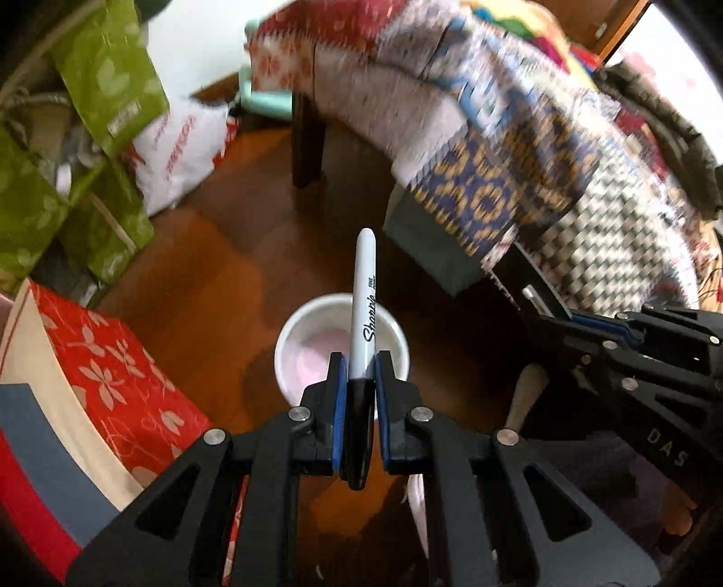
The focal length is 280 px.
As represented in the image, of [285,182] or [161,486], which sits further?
[285,182]

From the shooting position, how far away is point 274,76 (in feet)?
1.06

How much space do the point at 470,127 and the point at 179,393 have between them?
64.4 cm

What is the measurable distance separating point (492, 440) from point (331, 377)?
2.39 inches

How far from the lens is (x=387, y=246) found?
66.0 cm

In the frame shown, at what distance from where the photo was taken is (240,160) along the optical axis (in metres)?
0.66

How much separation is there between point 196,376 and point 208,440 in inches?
21.12

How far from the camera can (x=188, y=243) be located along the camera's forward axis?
1.850ft

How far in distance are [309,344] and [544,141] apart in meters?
0.50

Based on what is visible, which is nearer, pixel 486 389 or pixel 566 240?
pixel 566 240

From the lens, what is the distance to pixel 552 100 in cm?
22.3

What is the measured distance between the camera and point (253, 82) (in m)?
0.34

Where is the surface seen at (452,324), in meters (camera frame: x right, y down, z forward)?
(0.214, 0.078, 0.631)

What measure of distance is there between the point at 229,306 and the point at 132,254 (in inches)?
11.93

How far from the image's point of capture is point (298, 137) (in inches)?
18.89

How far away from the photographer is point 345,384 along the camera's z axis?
102 millimetres

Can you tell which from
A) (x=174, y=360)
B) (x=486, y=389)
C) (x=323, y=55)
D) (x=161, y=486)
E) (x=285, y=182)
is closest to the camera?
(x=161, y=486)

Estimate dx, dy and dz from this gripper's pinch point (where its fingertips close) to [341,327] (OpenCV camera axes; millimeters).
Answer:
(-37, 32, 381)

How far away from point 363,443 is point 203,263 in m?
0.60

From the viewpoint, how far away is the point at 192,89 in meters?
0.61

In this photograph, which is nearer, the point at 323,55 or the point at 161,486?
the point at 161,486

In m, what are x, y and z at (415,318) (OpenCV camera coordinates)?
(0.122, 0.060, 0.619)

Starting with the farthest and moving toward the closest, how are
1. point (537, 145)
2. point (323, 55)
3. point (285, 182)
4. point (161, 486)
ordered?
1. point (285, 182)
2. point (323, 55)
3. point (537, 145)
4. point (161, 486)

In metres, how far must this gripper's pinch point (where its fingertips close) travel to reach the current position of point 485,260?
0.24

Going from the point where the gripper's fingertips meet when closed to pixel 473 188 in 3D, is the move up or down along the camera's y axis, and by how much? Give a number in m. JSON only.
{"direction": "up", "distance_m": 0.147}

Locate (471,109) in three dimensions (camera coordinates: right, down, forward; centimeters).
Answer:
(11.1, -18.5, 22.2)

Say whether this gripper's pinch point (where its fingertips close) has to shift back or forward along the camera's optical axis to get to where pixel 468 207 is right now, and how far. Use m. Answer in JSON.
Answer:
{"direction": "forward", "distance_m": 0.152}
